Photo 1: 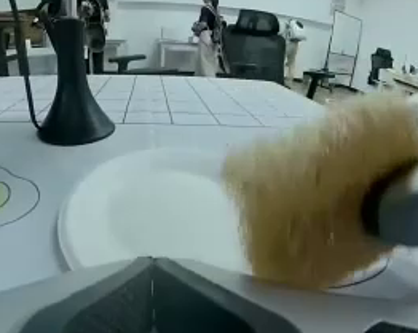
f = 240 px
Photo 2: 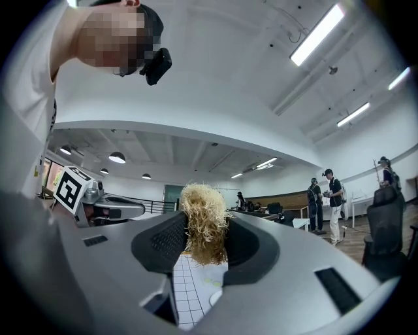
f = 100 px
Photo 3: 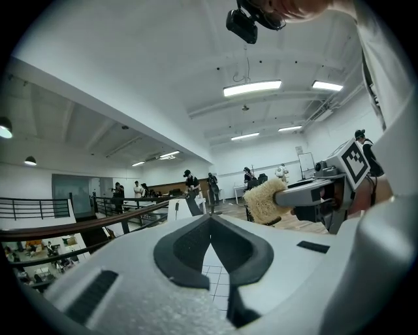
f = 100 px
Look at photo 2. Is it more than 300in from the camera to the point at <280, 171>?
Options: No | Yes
No
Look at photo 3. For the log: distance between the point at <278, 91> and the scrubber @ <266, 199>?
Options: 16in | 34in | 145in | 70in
145in
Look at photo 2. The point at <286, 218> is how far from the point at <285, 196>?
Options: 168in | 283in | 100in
168in
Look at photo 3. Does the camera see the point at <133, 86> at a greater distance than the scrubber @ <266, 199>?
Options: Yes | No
Yes
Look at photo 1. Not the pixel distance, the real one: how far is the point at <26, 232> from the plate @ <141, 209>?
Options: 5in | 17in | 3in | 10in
3in
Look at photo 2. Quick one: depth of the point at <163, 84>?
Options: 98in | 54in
54in
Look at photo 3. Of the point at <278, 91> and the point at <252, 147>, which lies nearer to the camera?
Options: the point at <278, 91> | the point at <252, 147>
the point at <278, 91>
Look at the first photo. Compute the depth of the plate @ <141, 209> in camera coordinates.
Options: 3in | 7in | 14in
7in
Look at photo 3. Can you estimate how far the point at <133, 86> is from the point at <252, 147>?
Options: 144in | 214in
214in
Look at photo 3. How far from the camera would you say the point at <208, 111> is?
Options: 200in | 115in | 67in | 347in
115in
